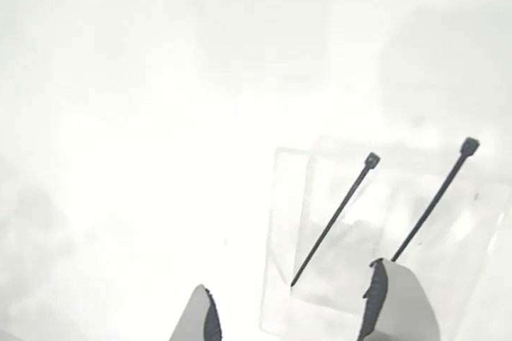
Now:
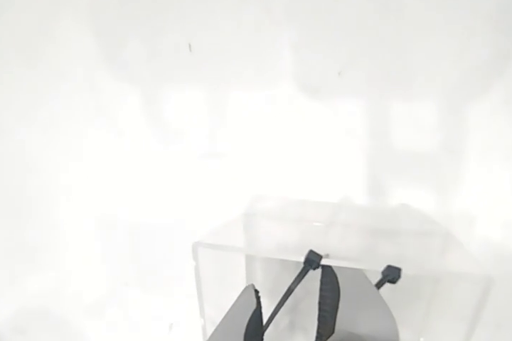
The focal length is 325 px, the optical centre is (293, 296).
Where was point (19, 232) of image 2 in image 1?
[117, 139]
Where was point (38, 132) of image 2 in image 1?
[157, 47]
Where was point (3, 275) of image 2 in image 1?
[92, 180]
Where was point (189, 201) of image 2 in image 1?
[272, 116]
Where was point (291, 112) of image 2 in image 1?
[377, 39]
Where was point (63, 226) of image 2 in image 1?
[157, 135]
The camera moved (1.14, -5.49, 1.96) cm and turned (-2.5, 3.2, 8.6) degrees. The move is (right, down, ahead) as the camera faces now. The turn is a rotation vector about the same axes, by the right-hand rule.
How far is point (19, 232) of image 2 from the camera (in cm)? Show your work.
In image 1: (117, 139)
Lens distortion: too large to triangulate
Depth by eye ≈ 17.1 cm
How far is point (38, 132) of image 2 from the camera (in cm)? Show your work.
In image 1: (157, 47)
Lens distortion: too large to triangulate
Depth by eye ≈ 14.0 cm
